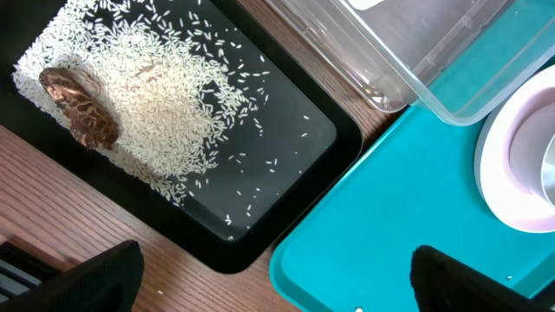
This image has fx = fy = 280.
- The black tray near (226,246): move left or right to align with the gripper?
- right
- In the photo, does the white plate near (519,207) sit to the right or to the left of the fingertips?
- right
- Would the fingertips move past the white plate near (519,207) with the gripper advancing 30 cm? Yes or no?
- yes
